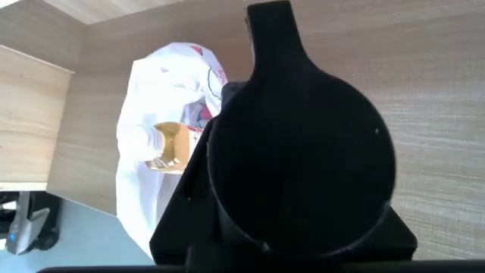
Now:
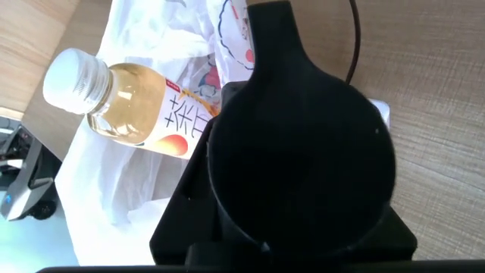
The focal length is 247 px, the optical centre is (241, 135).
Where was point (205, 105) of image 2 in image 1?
hidden
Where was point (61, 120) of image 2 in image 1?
[87, 178]
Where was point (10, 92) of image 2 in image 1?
[32, 168]
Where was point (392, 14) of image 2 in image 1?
[311, 43]
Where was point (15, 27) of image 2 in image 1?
[27, 114]
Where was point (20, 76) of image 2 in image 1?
[37, 152]
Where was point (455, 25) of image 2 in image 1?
[348, 44]
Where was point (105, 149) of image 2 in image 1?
[140, 187]
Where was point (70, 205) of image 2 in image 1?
[133, 230]
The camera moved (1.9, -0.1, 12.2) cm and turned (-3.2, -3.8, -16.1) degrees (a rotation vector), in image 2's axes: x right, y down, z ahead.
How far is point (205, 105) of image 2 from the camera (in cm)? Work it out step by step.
Match in image 1: hidden, so can't triangulate
Estimated depth ≈ 23.8 cm
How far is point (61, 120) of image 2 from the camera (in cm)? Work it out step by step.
Match in image 1: (87, 178)
Lens distortion: small
With the camera's turn undone = (87, 178) rotated by (3.2, 3.8, 16.1) degrees = (105, 123)
Shift in x = 105 − 61 = 44 px
Pixels from centre = 105 − 241 = -136 px
Depth = (focal length × move right − pixels from centre × move ahead) ÷ shift = (247 × 1.9 − (-136) × 12.2) ÷ 44 = (469.3 − (-1659.2)) ÷ 44 = 2128.5 ÷ 44 = 48.4 cm
